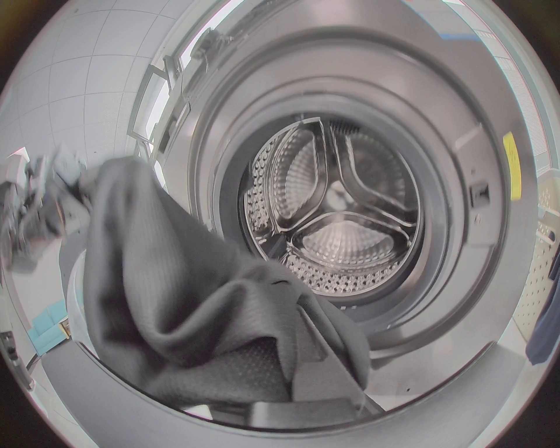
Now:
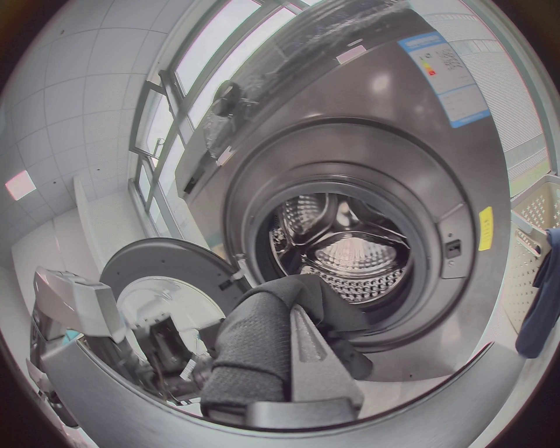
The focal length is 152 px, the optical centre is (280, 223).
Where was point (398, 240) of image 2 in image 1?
[396, 227]
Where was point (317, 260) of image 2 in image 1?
[303, 248]
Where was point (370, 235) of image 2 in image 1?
[365, 219]
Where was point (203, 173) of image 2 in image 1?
[175, 123]
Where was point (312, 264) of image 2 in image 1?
[298, 253]
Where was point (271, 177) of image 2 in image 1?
[242, 111]
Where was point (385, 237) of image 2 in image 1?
[382, 222]
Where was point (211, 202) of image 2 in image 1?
[181, 156]
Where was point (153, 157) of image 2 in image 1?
[149, 142]
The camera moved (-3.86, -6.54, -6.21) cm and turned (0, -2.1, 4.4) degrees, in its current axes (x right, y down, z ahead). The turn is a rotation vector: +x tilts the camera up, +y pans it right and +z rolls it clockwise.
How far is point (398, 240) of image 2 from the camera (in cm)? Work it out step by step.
Same point in image 1: (396, 227)
Lens distortion: too large to triangulate
Estimated depth ≈ 40.3 cm
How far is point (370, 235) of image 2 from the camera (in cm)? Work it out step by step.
Same point in image 1: (365, 219)
Lens distortion: too large to triangulate
Estimated depth ≈ 44.2 cm
